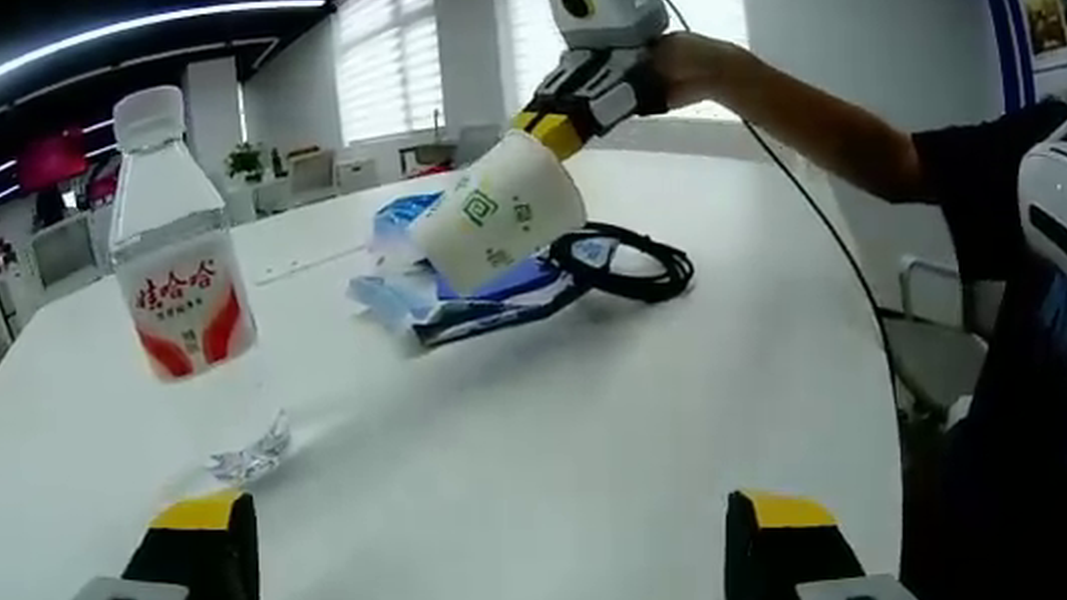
Measured along its longest side, the paper cup @ (516, 199) is about 3.3 inches.
The scene depth at the paper cup @ (516, 199) is 8.4 inches.
The distance between the lens and the bottle @ (177, 269) is 4.8 inches.
